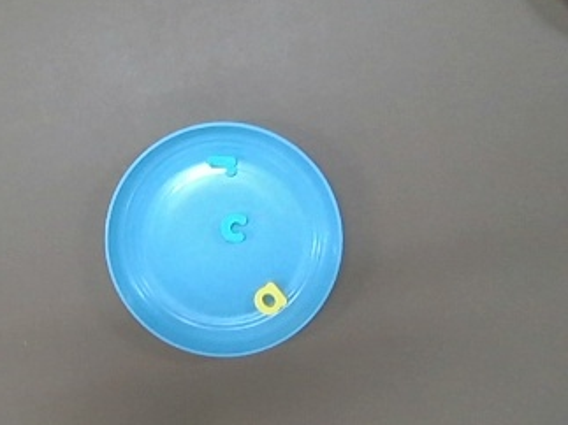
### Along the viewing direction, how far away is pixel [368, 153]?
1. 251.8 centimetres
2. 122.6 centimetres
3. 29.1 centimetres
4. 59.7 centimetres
4

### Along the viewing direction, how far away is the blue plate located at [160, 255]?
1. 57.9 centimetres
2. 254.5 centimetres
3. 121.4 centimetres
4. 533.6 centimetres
1

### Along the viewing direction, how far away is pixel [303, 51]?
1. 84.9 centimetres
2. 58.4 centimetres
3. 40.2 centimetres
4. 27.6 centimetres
2

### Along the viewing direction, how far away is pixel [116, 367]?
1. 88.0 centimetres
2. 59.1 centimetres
2

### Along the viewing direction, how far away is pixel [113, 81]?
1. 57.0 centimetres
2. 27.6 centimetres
1

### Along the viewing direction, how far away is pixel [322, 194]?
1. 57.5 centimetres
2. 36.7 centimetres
1

